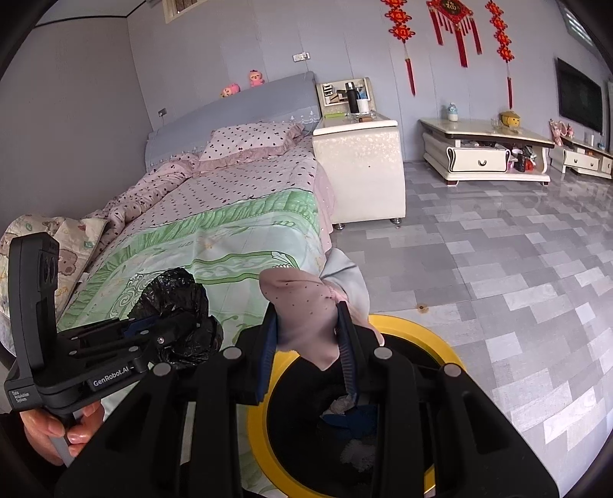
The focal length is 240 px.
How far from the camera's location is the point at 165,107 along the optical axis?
2025 mm

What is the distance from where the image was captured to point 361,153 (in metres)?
1.112

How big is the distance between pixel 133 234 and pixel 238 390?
4.090ft

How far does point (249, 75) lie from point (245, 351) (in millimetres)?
2462

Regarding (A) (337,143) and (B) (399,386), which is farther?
(A) (337,143)

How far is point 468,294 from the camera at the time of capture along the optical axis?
0.817 meters

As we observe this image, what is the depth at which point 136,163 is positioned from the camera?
2001mm

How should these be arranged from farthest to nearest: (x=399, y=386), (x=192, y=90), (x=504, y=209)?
(x=192, y=90) → (x=504, y=209) → (x=399, y=386)

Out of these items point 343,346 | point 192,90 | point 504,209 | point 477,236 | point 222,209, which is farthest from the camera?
point 192,90

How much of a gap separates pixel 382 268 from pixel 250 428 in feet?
3.185

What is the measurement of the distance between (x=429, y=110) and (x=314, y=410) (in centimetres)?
247.7

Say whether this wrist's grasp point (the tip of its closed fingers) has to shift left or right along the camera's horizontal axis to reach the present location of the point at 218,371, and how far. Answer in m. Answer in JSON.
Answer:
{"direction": "left", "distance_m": 0.032}

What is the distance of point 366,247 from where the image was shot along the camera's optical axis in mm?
1233

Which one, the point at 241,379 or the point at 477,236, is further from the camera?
the point at 477,236

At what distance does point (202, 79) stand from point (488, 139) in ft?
8.996

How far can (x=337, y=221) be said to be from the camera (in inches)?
54.55

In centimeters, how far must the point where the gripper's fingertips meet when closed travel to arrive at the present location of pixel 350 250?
113.9

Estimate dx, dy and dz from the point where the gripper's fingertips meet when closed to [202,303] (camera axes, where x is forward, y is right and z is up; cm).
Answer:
(6.1, -9.4, -1.2)

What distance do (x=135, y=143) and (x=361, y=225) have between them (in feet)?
8.485

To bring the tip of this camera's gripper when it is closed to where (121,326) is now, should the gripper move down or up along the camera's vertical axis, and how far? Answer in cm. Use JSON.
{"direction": "down", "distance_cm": 3.0}

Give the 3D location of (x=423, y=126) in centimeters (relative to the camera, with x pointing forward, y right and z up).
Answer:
(188.4, 113.8, 120.5)

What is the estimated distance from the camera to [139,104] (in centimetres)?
188.7

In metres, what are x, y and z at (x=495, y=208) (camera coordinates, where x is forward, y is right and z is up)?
(1.225, 1.299, 0.276)

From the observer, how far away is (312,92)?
5.450 ft

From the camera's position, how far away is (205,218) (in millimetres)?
848

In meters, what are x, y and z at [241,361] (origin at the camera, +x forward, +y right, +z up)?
(0.077, -0.024, -0.041)

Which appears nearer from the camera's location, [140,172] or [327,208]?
[327,208]
